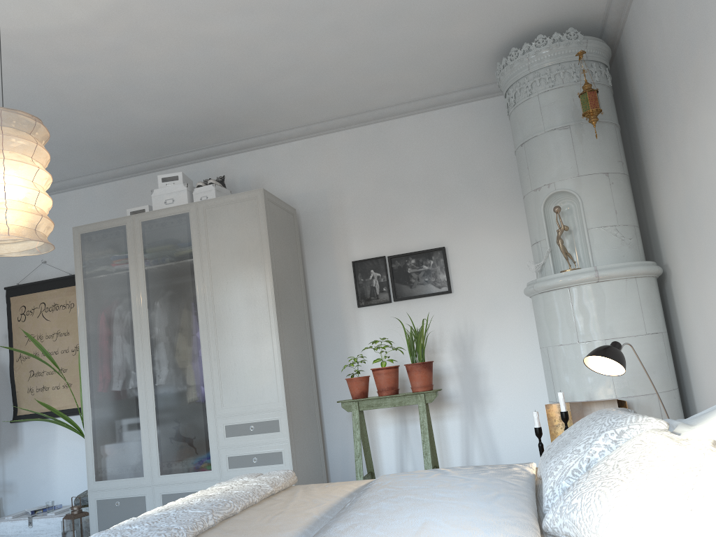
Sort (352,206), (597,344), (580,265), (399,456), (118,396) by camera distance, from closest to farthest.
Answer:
(597,344) < (580,265) < (399,456) < (352,206) < (118,396)

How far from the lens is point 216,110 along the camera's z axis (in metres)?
4.25

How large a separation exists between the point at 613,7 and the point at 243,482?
10.5 feet

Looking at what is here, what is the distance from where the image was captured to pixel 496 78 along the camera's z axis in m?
4.30

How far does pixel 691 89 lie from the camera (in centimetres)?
270

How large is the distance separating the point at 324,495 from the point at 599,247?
7.20ft

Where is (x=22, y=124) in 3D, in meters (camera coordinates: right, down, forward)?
(-1.33, -0.61, 2.45)

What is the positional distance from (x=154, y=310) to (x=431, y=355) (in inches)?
149

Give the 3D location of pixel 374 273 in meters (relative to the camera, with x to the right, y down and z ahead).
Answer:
(0.12, -0.05, 4.49)

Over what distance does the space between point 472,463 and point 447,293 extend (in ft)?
3.83

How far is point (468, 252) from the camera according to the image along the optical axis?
4349 millimetres

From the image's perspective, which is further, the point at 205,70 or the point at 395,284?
the point at 395,284

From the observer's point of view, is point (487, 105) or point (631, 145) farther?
point (487, 105)

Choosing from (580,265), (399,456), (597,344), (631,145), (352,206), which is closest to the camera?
(597,344)

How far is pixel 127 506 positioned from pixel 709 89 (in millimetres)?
3929

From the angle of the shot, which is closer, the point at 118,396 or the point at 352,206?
the point at 352,206

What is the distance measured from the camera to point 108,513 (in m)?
4.00

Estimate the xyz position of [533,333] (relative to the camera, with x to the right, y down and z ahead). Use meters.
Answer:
(1.19, 0.36, 4.18)

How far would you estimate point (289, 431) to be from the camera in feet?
12.4

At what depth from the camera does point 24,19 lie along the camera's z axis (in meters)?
3.00

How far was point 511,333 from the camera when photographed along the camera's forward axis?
4213mm

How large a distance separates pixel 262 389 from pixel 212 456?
523 millimetres

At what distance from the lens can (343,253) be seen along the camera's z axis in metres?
4.58
